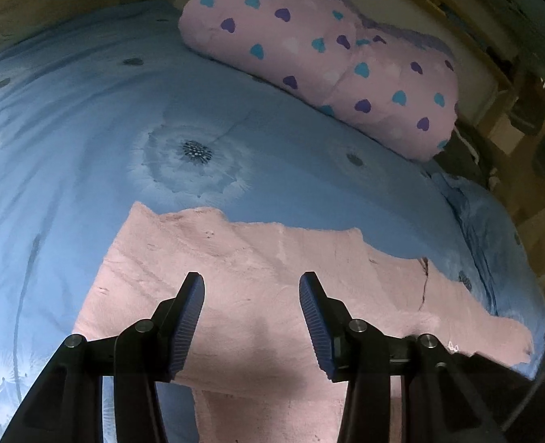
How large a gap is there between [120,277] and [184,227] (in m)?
0.077

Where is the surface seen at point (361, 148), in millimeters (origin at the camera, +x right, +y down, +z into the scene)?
(231, -184, 595)

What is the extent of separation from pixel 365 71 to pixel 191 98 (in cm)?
42.3

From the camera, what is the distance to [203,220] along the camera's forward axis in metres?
0.234

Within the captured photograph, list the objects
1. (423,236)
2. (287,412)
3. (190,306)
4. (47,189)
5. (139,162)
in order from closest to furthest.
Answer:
(190,306) → (287,412) → (47,189) → (139,162) → (423,236)

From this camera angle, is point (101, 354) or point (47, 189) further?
point (47, 189)

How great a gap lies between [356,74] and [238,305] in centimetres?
58.8

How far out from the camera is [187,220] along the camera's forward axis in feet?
0.749

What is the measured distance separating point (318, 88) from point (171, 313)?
62.9cm

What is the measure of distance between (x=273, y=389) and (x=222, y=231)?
6.12 inches

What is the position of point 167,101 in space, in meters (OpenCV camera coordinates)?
(-0.186, -0.217, 0.383)

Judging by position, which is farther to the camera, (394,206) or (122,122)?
(394,206)

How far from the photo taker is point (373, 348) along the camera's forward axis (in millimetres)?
67

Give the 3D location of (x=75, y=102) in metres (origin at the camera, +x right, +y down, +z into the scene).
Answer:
(-0.333, -0.204, 0.289)

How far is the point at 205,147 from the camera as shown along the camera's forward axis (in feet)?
1.121

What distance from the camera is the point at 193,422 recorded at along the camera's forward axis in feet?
0.465

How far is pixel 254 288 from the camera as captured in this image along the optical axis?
8.58 inches

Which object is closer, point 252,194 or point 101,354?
point 101,354

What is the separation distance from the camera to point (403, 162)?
2.165ft

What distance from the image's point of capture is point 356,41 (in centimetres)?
49.5

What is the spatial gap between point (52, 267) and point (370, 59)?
725 mm

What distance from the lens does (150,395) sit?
0.151ft

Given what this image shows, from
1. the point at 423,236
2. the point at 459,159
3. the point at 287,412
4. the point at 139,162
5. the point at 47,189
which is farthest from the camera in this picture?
the point at 459,159
